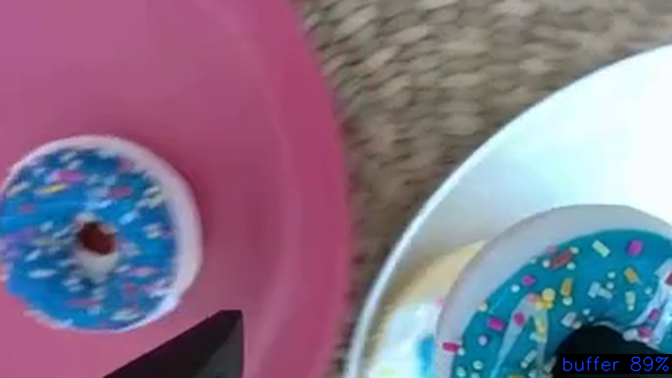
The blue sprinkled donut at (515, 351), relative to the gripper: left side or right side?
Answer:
right
